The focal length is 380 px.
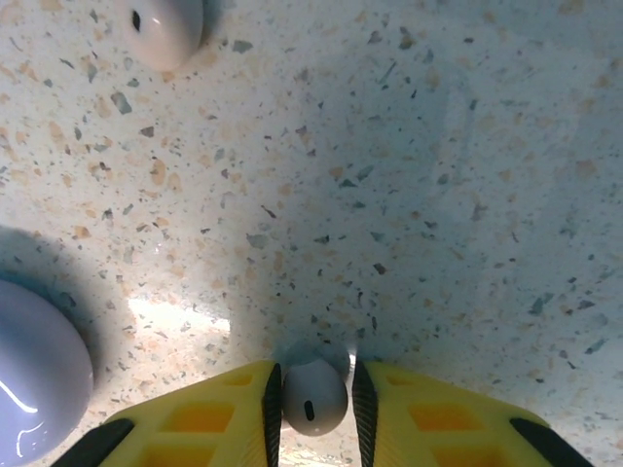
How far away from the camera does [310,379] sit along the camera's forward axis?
0.085 meters

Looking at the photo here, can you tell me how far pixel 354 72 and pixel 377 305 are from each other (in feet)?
0.160

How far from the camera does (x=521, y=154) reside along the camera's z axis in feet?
0.237

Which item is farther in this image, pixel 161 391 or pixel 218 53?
pixel 161 391

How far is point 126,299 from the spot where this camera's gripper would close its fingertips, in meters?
0.051

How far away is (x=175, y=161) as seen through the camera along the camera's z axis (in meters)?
0.081

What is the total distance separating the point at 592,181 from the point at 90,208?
0.106m

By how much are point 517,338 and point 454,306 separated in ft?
0.053

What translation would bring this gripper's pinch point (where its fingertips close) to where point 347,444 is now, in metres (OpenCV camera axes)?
(0.008, 0.020, 0.007)

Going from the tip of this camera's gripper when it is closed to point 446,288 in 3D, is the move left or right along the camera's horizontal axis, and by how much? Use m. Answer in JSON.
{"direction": "right", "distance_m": 0.028}

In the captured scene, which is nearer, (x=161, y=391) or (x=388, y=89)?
(x=388, y=89)

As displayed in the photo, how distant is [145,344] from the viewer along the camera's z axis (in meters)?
0.098

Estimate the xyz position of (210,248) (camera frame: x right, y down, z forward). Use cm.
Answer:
(-2.3, 0.3, 8.7)

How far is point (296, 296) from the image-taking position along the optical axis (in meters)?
0.088

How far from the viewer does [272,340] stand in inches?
3.63

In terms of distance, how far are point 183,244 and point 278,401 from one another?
4.2cm

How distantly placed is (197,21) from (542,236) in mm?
78

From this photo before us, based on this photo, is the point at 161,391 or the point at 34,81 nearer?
the point at 34,81

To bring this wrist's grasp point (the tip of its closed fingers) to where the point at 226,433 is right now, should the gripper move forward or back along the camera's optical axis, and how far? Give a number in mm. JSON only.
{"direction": "back", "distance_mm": 35}

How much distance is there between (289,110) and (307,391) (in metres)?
0.060

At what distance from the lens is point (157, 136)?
0.263ft

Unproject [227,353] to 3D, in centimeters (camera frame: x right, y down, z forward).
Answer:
(-2.1, 2.9, 9.5)

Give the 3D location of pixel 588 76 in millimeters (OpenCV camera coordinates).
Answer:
(49, -29, 67)

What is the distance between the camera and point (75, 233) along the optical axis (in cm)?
9.0

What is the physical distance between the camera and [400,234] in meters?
0.080
